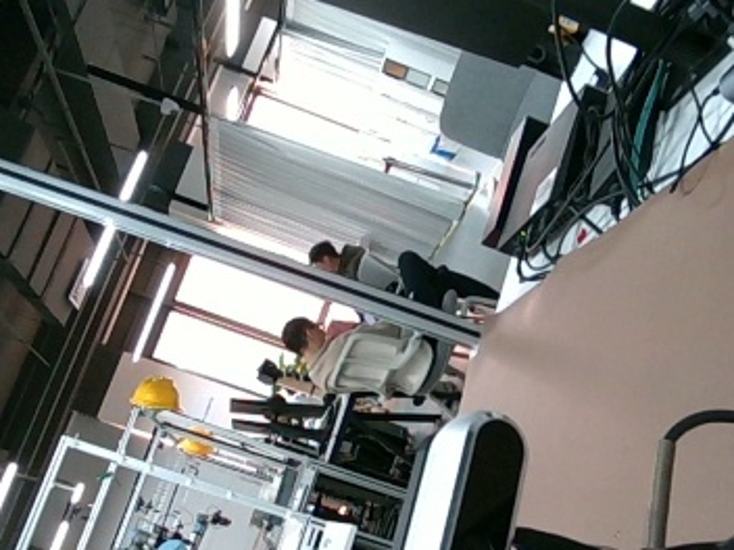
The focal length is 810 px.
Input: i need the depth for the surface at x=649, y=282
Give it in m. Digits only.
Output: 0.767
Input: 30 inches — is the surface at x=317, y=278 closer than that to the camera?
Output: no
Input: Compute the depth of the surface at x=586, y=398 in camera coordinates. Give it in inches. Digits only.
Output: 32.1
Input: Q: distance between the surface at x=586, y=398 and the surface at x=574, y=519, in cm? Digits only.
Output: 13.4
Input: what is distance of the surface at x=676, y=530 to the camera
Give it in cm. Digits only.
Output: 55.0
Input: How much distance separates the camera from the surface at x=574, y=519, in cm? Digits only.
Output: 73.4
